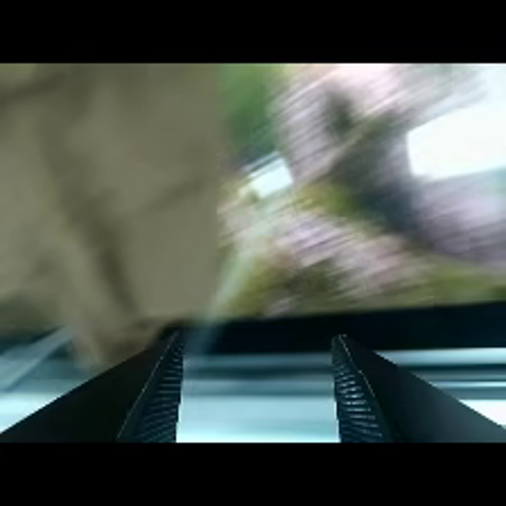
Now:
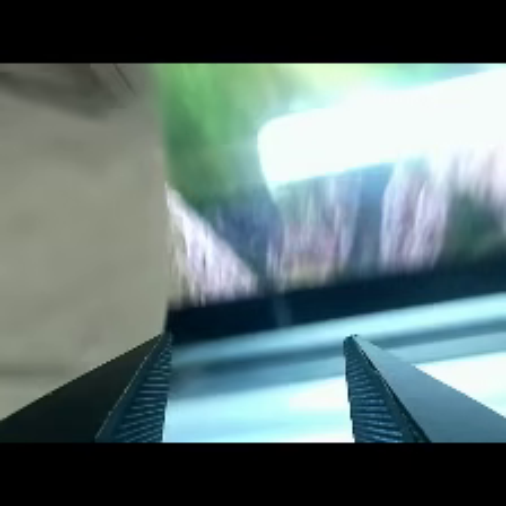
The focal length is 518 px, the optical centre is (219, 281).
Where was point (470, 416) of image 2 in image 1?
on the gripper
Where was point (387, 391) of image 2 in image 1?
on the gripper
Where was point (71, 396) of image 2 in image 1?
on the gripper
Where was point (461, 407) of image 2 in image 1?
on the gripper
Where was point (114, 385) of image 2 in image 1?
on the gripper
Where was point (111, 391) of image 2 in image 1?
on the gripper
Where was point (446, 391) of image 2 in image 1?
on the gripper
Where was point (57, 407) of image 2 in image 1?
on the gripper
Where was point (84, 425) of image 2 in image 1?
on the gripper
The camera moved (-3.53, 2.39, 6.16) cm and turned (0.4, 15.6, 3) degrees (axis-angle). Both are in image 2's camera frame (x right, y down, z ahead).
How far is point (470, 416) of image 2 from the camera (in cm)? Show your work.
In image 1: it moves with the camera, so can't triangulate
Estimated depth ~ 11.3 cm
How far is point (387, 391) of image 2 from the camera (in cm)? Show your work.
In image 1: it moves with the camera, so can't triangulate
Estimated depth ~ 13.5 cm
